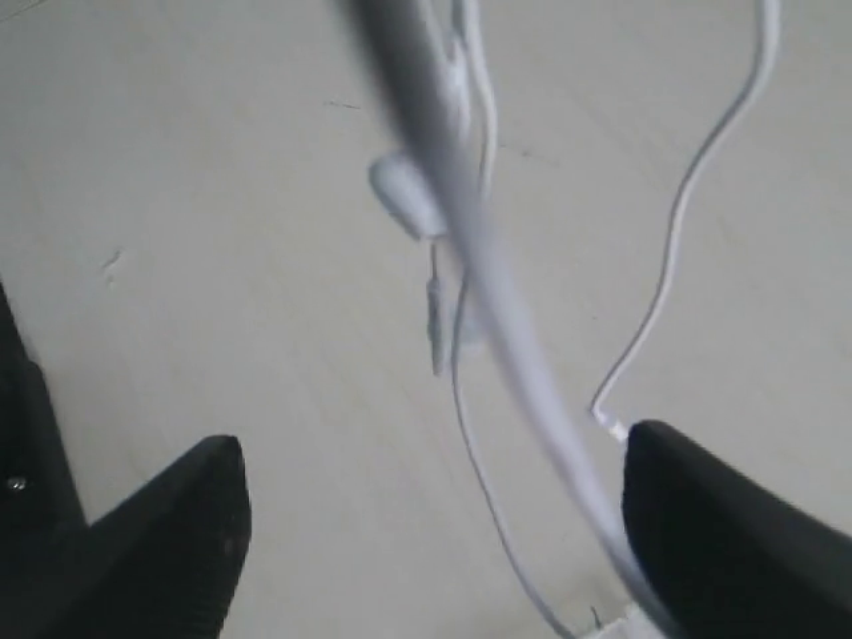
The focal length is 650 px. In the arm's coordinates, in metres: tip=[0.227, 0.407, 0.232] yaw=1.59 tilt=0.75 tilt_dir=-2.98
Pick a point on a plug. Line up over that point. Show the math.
Plug: pixel (437, 328)
Going straight down, the gripper lands at: (474, 533)
Error right in the image ≈ -0.022 m
Error up in the image ≈ 0.119 m
Image right, in the arm's axes = (cos(yaw), sin(yaw)) = (cos(1.59), sin(1.59)) = (-0.019, 1.000)
Image up, in the arm's axes = (-sin(yaw), cos(yaw)) = (-1.000, -0.019)
Move = error right * image right + error up * image up = -0.022 * (-0.019, 1.000) + 0.119 * (-1.000, -0.019) = (-0.119, -0.024) m
Goal = tip + move = (0.227, 0.407) + (-0.119, -0.024) = (0.108, 0.383) m
Length of the move = sqrt((-0.119)^2 + (-0.024)^2) = 0.121 m
Lined up to begin with (within 0.02 m)? 0.121 >= 0.02, so no
